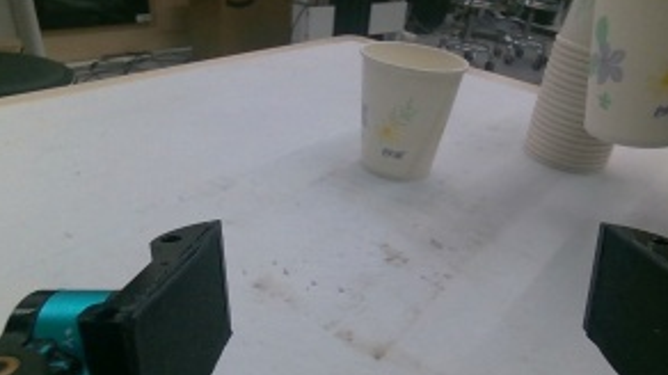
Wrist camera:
[request] What width must the gripper clear to close on the cup at (412, 72)?
[reply] 5.8 cm
[request] Please estimate the real-world length of the cup at (412, 72), taking its longest visible dimension.
[reply] 9.9 cm
[request] What's the depth of the cup at (412, 72) in this frame?
[reply] 30.6 cm
